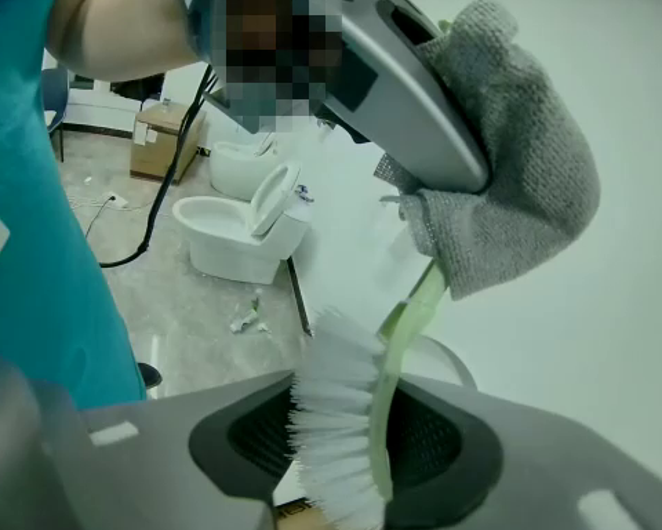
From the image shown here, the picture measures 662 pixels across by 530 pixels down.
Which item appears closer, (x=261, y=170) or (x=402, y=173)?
(x=402, y=173)

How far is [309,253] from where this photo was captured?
1394mm

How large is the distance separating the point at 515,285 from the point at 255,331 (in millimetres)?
1218

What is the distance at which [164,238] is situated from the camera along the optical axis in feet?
4.026

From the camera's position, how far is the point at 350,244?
106.4cm

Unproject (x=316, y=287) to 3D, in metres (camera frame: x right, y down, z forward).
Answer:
(-0.091, 0.140, 1.272)

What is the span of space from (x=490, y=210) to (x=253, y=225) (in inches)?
47.48

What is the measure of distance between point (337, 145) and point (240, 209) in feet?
2.543

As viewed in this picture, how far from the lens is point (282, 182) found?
1.060 m

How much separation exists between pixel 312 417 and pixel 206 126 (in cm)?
287.4

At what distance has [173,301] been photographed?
1.011m

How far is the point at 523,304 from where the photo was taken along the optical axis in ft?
1.341

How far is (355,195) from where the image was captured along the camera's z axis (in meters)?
1.088

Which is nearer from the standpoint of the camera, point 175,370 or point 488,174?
point 488,174

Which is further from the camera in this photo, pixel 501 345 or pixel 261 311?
pixel 261 311

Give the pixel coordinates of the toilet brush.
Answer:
(335,431)

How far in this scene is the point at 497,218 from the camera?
0.096 meters

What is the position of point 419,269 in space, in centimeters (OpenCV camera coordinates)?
(32.8, 1.8, 72.2)
